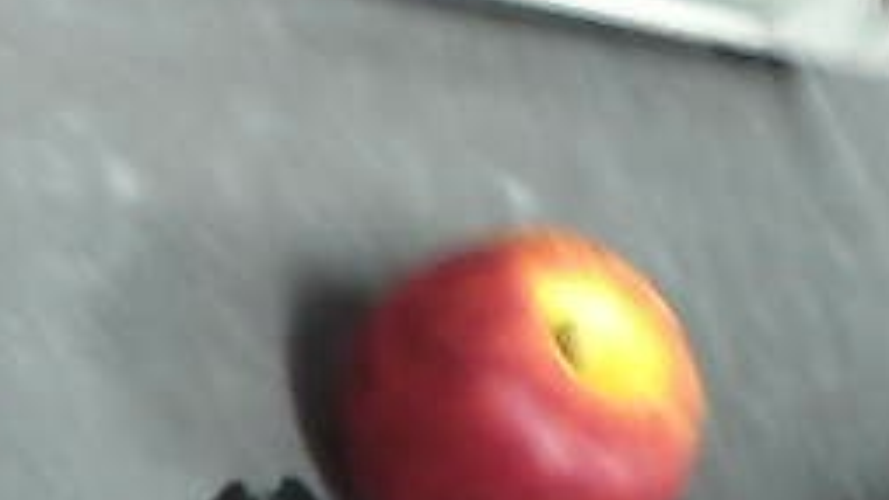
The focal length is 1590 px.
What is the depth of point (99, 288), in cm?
35.3
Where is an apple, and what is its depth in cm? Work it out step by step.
Position in the image: (526, 400)
Edge pixels: (344, 464), (689, 349)
Apparent span = √((689 − 344)² + (464 − 349)²) = 364 px
True span ≈ 7.8 cm
Distance = focal length × true span / apparent span = 1590 × 7.8 / 364 = 34.1 cm
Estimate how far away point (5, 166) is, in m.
0.359
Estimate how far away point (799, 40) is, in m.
0.499
